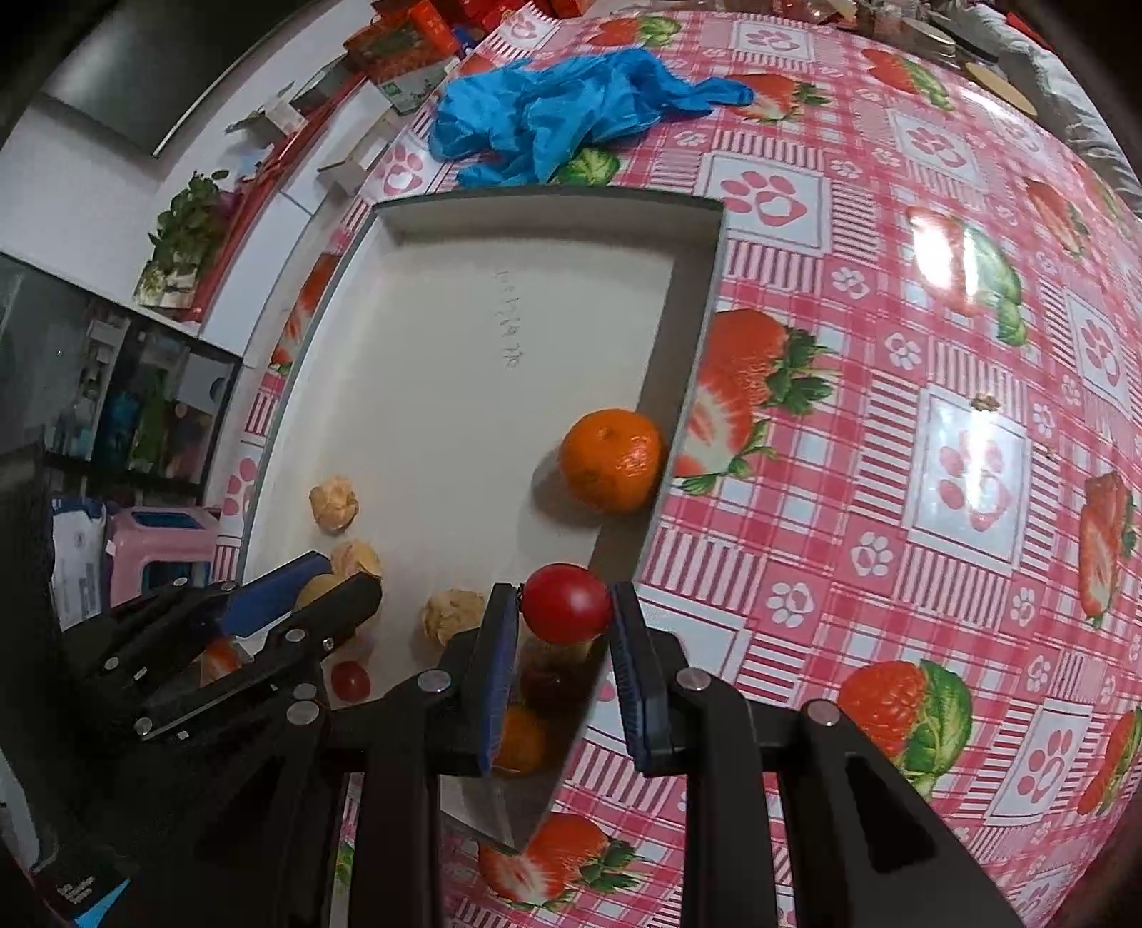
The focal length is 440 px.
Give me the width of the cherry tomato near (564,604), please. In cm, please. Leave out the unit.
2.3
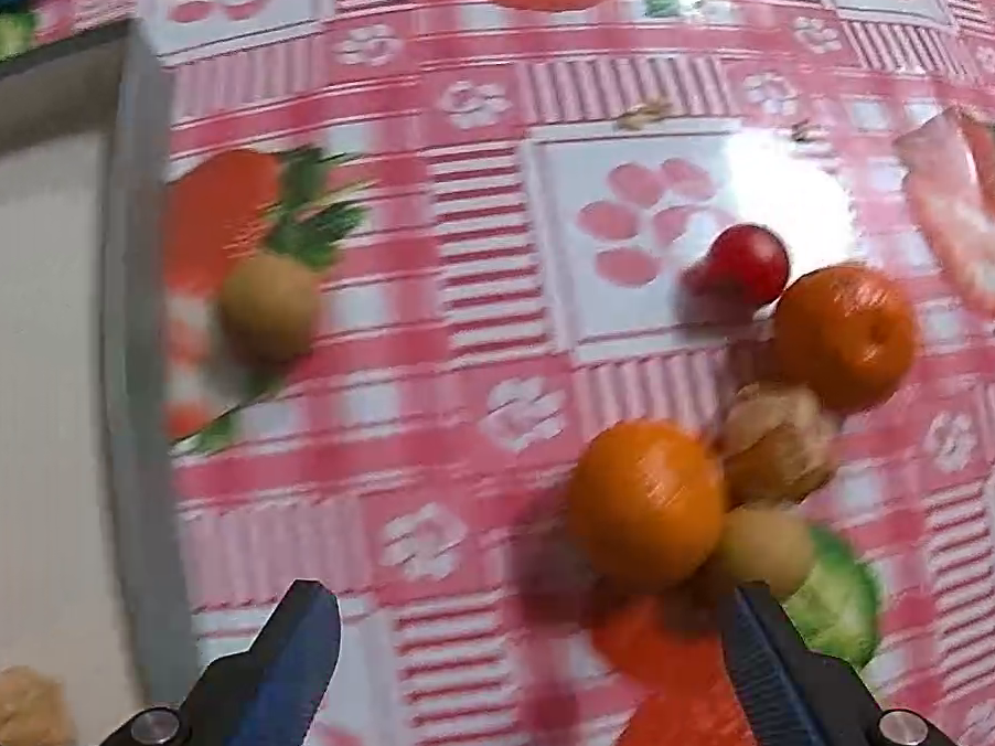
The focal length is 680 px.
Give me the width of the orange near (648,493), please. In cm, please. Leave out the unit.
3.5
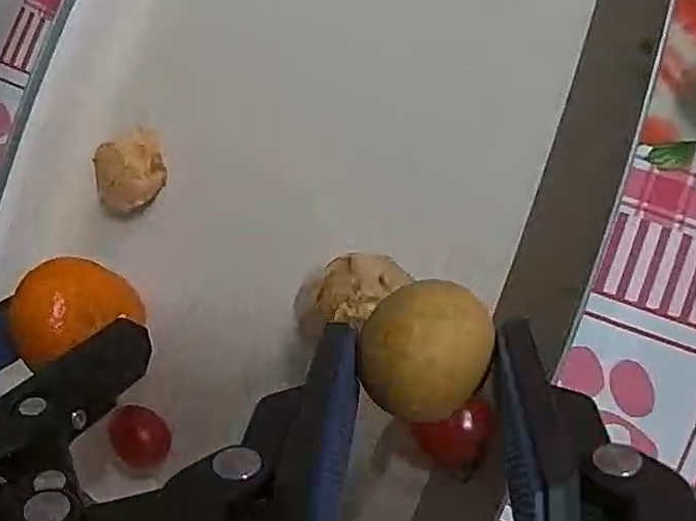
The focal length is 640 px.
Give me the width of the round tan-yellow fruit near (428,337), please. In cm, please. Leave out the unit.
2.3
